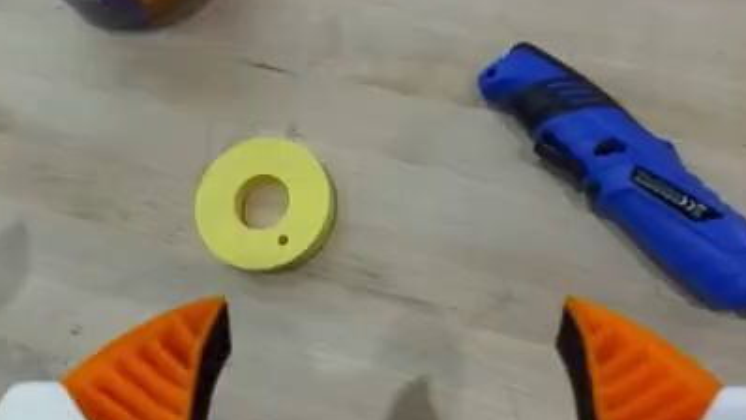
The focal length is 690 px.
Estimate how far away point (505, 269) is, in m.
0.420
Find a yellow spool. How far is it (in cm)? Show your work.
Pixel: (274, 248)
Opposite edges: (195, 205), (334, 205)
Apparent size = 334 - 195 = 139 px
Real size ≈ 9.2 cm
Distance = focal length × real size / apparent size = 690 × 9.2 / 139 = 45.7 cm
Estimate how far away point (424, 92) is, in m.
0.454
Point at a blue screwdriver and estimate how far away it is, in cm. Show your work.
Pixel: (690, 231)
Opposite edges: (617, 222), (680, 160)
Apparent size = √((680 - 617)² + (222 - 160)²) = 88 px
Real size ≈ 4.8 cm
Distance = focal length × real size / apparent size = 690 × 4.8 / 88 = 37.6 cm
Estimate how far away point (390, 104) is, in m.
0.456
